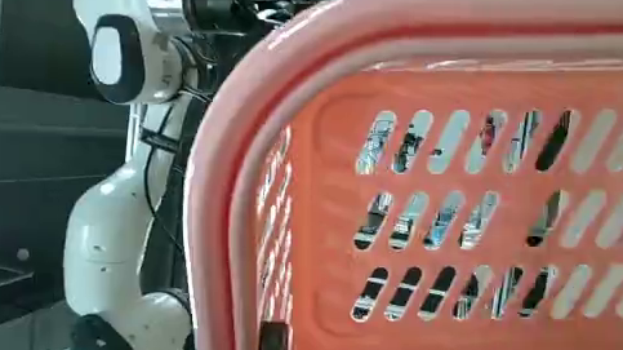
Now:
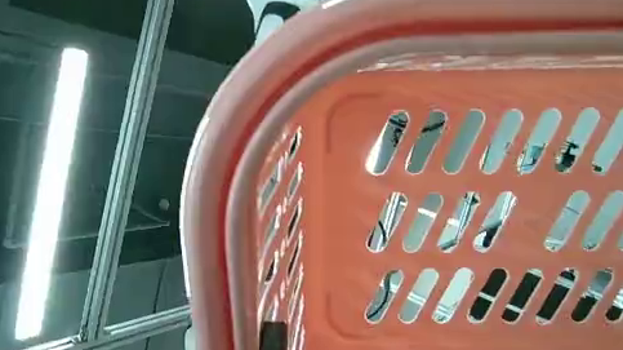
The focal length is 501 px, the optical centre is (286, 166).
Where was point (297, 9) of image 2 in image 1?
[132, 20]
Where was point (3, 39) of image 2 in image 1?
out of view
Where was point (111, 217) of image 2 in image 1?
out of view
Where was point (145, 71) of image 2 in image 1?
out of view
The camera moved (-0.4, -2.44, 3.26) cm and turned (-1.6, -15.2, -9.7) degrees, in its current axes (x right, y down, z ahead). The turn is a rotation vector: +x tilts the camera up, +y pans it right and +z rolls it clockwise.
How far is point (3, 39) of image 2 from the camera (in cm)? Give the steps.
In image 1: out of view, so can't triangulate
Estimated depth ≈ 252.5 cm
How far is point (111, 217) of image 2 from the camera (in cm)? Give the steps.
In image 1: out of view, so can't triangulate
Estimated depth ≈ 116.1 cm
